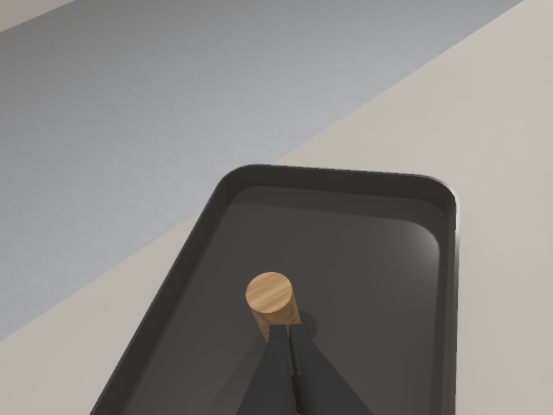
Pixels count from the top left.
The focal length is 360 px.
- in-plane offset from the gripper axis to the surface at 490,264: right by 13.7 centimetres and up by 1.0 centimetres
- in-plane offset from the gripper axis to the cylinder @ 272,302: left by 0.5 centimetres and up by 0.3 centimetres
- in-plane offset from the gripper axis to the surface at 326,193: right by 4.2 centimetres and up by 5.0 centimetres
